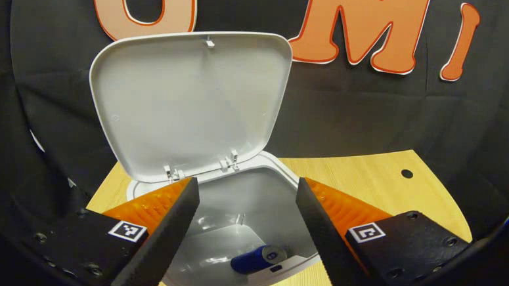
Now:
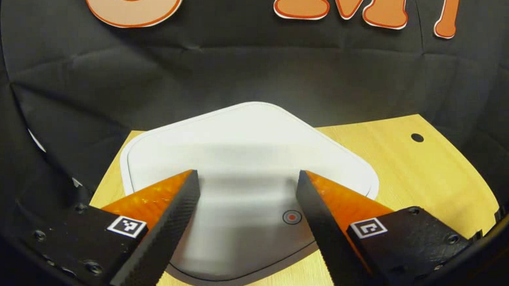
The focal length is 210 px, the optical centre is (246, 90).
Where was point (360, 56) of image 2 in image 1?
[362, 98]
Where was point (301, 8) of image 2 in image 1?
[309, 52]
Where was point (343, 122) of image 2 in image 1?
[337, 154]
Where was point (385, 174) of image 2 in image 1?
hidden
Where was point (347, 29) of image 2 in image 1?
[353, 72]
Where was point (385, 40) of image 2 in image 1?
[390, 84]
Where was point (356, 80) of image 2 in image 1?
[355, 119]
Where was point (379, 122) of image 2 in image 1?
[372, 157]
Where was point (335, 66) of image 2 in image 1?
[335, 106]
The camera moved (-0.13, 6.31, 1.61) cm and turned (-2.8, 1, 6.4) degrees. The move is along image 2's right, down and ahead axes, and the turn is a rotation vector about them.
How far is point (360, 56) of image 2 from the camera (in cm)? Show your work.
Match in image 1: (362, 98)
Lens distortion: too large to triangulate
Depth ≈ 47.3 cm
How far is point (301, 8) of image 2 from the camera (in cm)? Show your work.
Match in image 1: (309, 52)
Lens distortion: too large to triangulate
Depth ≈ 38.0 cm
